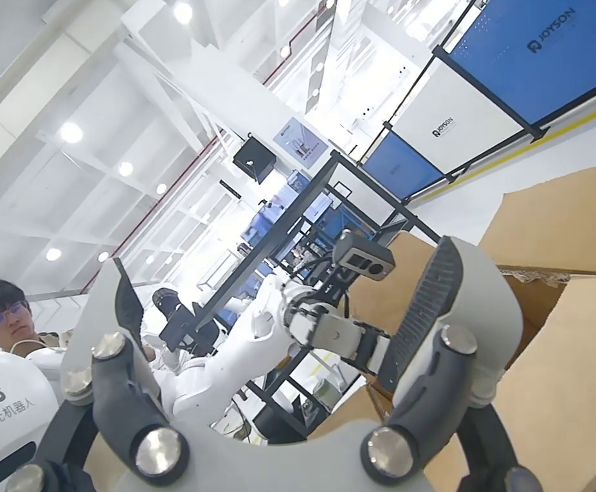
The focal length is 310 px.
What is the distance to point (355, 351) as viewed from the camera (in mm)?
343

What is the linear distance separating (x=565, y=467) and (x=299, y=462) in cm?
21.6

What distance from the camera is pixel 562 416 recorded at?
0.673ft

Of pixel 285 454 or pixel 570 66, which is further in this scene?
pixel 570 66

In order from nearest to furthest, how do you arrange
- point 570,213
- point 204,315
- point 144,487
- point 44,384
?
point 144,487 → point 570,213 → point 44,384 → point 204,315

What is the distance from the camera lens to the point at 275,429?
1470 mm

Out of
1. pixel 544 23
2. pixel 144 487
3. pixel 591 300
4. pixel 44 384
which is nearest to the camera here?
pixel 144 487

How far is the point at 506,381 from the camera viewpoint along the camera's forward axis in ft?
0.894

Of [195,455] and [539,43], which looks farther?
[539,43]

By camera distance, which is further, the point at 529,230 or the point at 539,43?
the point at 539,43

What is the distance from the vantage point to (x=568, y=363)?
8.96 inches

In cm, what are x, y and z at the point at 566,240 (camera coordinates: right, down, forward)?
(25.8, -0.2, 29.7)

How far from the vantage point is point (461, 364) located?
71 millimetres

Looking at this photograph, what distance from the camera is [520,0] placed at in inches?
71.49

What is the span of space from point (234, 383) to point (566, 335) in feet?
1.425

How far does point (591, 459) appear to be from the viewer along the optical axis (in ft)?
0.562

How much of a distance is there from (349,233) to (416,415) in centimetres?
31.1

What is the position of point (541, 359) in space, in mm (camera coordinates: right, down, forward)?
(195, 93, 253)

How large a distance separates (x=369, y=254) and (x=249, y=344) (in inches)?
9.61

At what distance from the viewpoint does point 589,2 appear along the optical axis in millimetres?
1576

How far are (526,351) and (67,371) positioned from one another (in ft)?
1.079

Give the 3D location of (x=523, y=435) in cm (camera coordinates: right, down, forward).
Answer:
(15.9, 13.4, 22.2)

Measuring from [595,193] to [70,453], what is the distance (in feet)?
1.375
